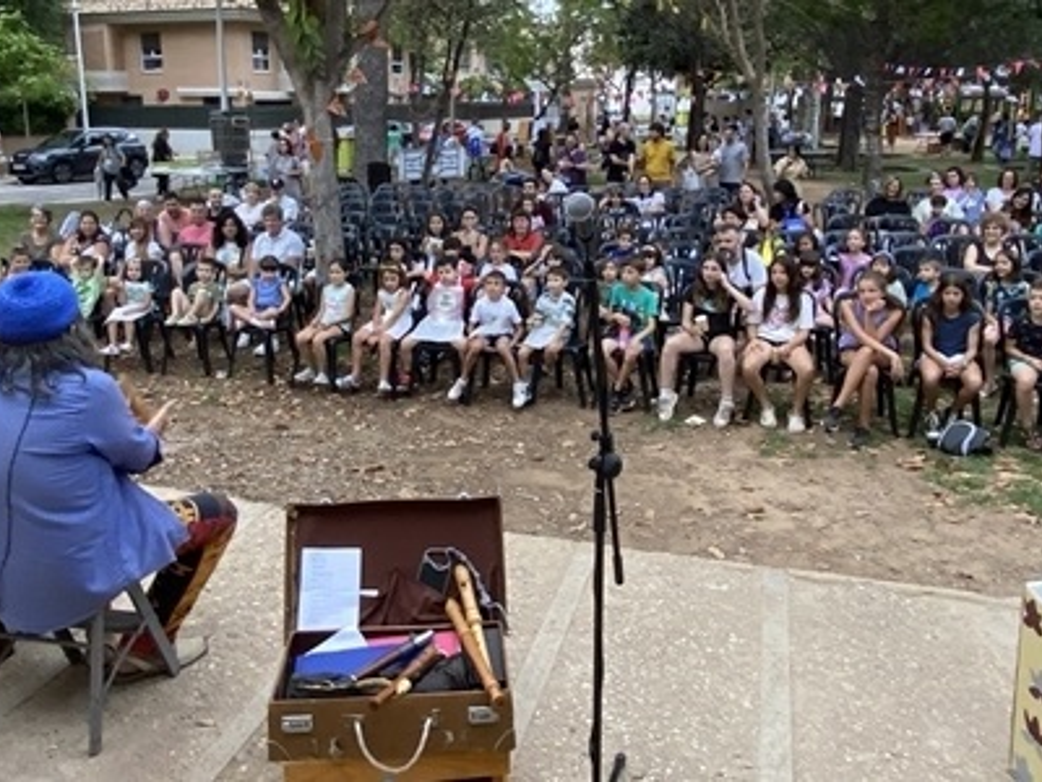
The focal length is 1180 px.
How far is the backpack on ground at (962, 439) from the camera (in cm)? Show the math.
Edges: (932, 441), (990, 444)
Actual size ≈ 32.0 cm
Size in the image = √((990 - 932)² + (444 - 441)²) = 58 px
Distance from the camera = focal length · actual size / size in the image = 1180 · 32.0 / 58 = 651.0 cm
